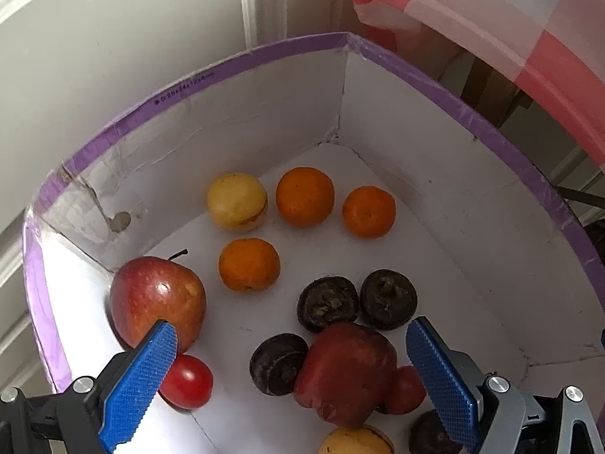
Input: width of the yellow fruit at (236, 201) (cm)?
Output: 5.2 cm.
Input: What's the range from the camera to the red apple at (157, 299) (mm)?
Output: 195 mm.
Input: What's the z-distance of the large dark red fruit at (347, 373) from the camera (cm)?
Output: 18.1 cm.
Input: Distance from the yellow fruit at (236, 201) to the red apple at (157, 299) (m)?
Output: 0.102 m.
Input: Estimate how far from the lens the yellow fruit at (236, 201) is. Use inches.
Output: 9.6 in.
